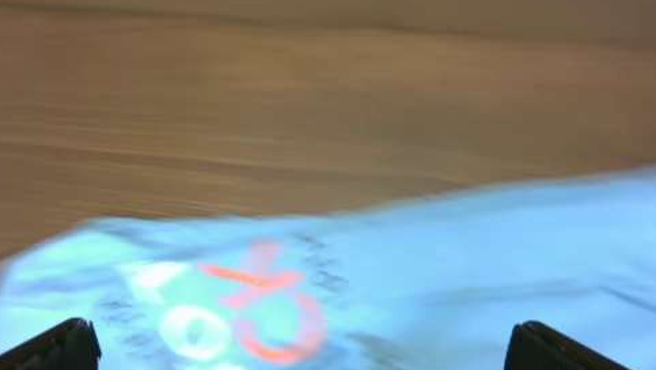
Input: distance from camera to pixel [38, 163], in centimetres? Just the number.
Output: 38.2
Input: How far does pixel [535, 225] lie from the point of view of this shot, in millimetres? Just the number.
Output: 343
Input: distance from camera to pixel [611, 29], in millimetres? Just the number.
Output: 387
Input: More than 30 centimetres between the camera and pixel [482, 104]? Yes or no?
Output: Yes
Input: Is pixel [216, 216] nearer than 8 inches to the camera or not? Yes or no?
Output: No
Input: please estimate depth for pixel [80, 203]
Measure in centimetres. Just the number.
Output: 36.3
